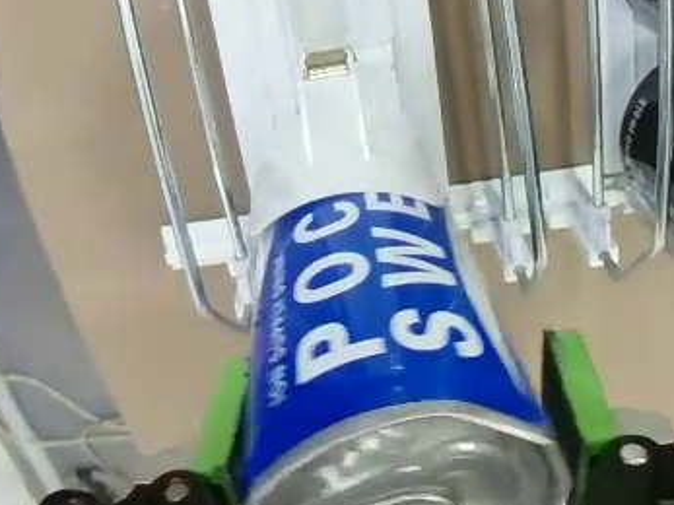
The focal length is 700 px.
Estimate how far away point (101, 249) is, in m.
0.24
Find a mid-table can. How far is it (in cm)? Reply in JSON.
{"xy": [403, 480], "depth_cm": 10.1}
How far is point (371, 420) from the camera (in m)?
0.10
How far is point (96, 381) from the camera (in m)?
1.38
